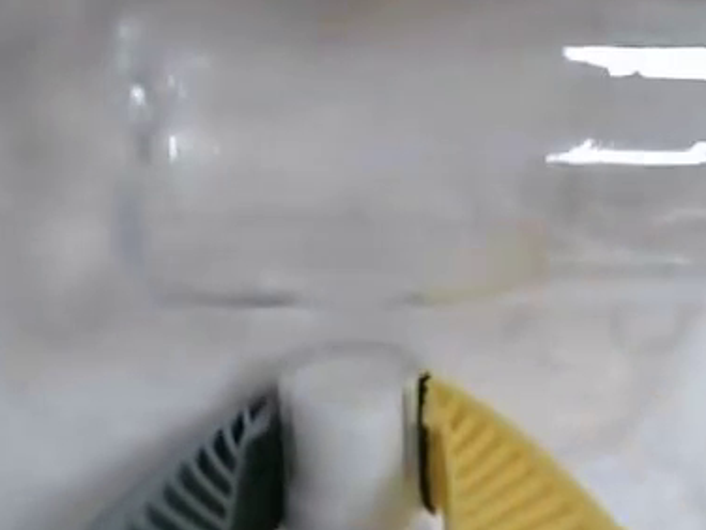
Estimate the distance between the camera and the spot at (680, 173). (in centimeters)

13.1 centimeters

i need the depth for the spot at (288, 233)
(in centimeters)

12.9 centimeters

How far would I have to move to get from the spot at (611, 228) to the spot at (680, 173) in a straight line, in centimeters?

1.4 centimeters

